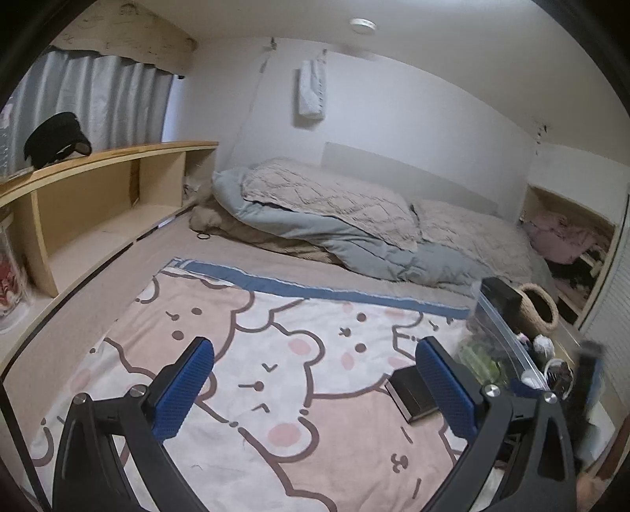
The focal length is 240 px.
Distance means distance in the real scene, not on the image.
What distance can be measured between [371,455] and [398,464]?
0.046m

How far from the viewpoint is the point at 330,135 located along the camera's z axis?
1.081 metres

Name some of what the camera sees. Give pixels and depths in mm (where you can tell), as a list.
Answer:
- black hat [55,138]
- bear-print blanket [275,355]: 440 mm
- low wooden shelf [98,197]
- open cubby [567,236]
- tall black box [500,299]: 349 mm

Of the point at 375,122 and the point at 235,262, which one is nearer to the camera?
the point at 235,262

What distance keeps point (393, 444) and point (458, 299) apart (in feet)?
2.253

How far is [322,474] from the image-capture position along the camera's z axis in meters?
0.241

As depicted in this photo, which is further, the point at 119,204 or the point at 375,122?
the point at 375,122

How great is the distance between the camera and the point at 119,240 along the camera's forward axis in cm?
58.5

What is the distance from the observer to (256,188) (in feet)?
2.658

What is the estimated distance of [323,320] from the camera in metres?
0.537

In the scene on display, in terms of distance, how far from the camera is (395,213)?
861 mm

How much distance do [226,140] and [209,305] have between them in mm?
980

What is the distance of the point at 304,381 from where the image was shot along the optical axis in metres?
0.394

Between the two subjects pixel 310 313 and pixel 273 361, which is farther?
pixel 310 313

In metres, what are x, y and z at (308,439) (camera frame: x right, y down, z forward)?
(-0.005, 0.249, 0.292)

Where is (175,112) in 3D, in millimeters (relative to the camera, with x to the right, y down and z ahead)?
(-770, -888, 984)

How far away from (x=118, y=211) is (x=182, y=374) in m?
1.058

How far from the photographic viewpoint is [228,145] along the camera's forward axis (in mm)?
1100
